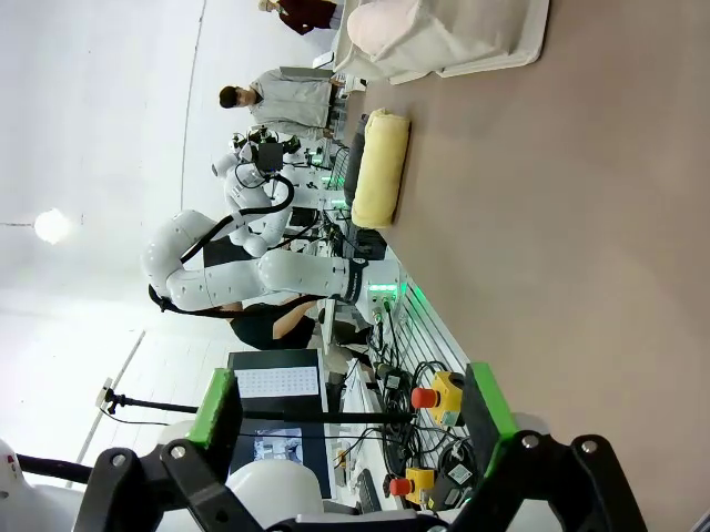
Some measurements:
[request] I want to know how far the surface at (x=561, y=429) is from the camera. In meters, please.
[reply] 0.262
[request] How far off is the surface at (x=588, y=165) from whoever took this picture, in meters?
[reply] 0.262
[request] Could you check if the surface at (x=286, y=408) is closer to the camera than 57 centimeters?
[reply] No
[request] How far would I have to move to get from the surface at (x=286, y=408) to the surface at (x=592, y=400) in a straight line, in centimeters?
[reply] 116.4
